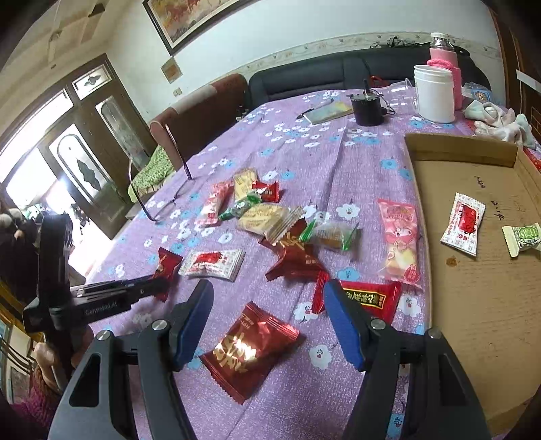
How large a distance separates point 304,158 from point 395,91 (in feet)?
0.85

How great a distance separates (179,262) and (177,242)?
0.159 ft

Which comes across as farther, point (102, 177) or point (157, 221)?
point (102, 177)

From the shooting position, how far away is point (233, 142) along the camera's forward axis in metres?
0.49

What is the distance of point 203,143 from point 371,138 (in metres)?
1.39

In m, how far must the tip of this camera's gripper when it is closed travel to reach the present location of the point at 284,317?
0.05

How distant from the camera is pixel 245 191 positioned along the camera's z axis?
297 millimetres

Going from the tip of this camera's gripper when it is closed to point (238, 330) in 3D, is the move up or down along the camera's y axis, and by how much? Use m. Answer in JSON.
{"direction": "down", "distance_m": 0.045}

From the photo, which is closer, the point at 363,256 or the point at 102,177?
the point at 363,256

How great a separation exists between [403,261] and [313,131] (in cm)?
33.1

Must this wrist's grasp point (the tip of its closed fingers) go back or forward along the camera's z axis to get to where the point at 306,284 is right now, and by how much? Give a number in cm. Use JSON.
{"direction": "forward", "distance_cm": 4.6}

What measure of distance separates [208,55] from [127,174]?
2.11 metres

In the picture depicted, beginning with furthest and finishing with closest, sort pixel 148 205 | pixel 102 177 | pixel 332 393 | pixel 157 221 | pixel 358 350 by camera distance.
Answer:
pixel 102 177 → pixel 148 205 → pixel 157 221 → pixel 332 393 → pixel 358 350

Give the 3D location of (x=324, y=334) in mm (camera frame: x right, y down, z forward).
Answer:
(42, 82, 140)

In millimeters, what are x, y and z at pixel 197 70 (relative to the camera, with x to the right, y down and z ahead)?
(-779, -1708, 1686)

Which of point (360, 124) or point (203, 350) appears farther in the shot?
point (360, 124)

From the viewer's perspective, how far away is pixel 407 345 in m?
0.06

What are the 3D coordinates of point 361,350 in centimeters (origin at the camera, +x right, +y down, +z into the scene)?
(3.5, 4.6, 6.3)

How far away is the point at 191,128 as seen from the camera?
130.1 cm

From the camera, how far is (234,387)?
0.12 metres

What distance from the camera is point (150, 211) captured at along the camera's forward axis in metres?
0.41

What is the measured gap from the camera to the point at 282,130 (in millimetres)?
439

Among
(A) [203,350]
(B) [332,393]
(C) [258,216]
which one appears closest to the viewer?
(B) [332,393]

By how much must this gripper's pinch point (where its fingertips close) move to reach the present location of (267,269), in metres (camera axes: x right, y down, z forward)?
(-0.002, 0.004, 0.073)

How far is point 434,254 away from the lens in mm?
137

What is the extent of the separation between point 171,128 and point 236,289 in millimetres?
1376

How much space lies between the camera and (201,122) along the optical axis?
4.428 ft
